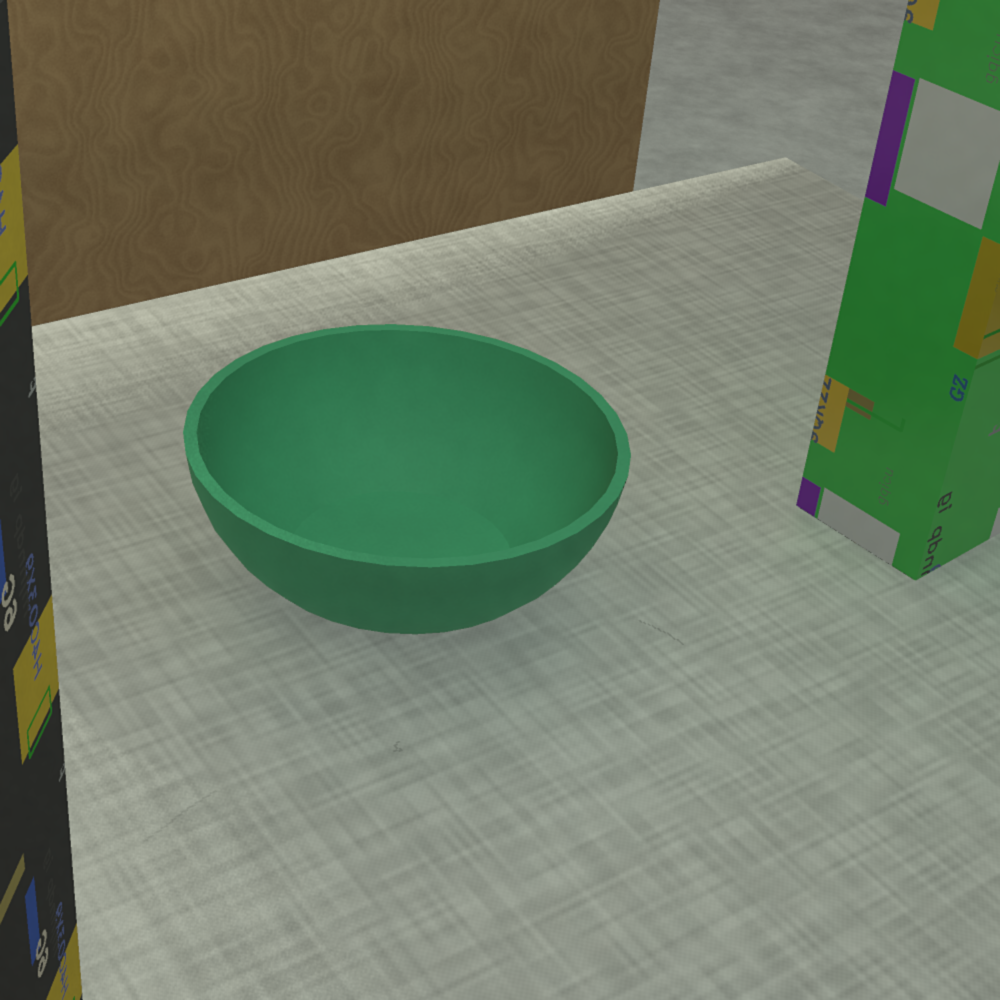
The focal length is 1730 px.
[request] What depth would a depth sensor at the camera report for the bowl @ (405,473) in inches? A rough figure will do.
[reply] 17 in.
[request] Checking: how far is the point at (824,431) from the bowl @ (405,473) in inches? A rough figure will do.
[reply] 4 in.
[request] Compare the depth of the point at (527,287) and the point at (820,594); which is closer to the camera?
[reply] The point at (820,594).
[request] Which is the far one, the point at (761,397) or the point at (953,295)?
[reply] The point at (761,397).
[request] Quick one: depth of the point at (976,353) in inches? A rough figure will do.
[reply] 16 in.
